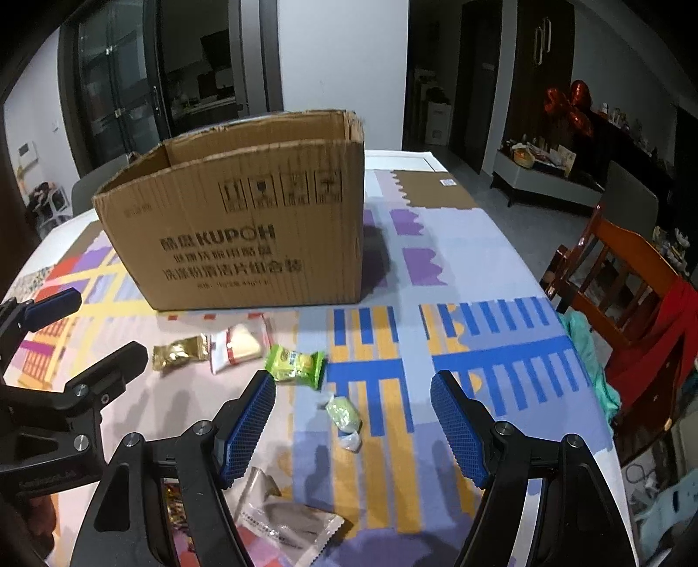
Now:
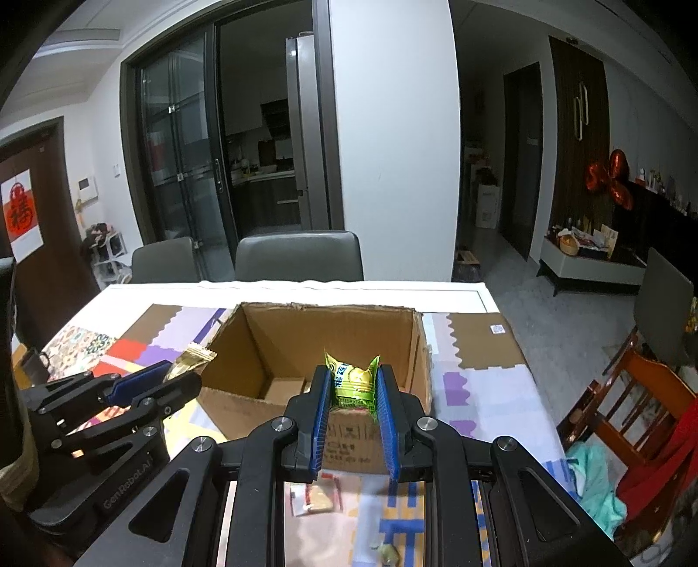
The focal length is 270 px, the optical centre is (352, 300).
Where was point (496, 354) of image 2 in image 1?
[449, 200]
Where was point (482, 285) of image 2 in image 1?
[429, 154]
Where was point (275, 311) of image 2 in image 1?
[197, 141]
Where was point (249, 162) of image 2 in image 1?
[189, 96]
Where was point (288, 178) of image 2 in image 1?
[228, 105]
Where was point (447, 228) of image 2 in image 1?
[393, 129]
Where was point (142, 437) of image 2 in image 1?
on the gripper
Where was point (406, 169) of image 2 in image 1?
[349, 73]
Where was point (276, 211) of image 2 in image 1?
hidden
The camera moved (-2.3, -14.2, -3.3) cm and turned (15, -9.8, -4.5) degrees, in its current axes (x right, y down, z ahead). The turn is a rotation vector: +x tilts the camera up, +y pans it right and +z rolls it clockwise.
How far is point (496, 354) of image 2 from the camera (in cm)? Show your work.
Match in image 1: (449, 200)
Lens distortion: too large to triangulate
Estimated depth ≈ 42.6 cm
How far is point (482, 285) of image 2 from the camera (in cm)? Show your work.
Match in image 1: (429, 154)
Lens distortion: too large to triangulate
Estimated depth ≈ 63.3 cm
